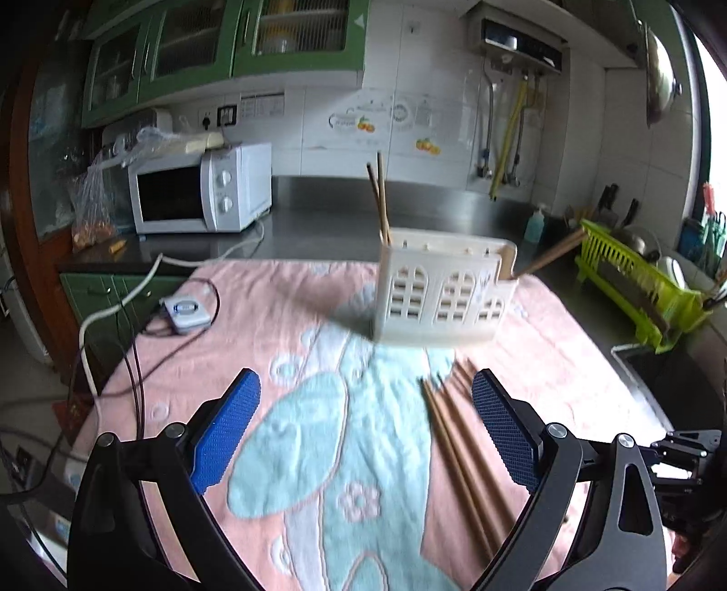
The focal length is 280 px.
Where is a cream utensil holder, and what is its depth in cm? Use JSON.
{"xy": [439, 295], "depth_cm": 33.9}
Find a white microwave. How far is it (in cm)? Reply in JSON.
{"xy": [200, 191], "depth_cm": 64.0}
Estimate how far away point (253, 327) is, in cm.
38.4
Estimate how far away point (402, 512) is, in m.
0.19
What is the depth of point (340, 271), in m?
0.56
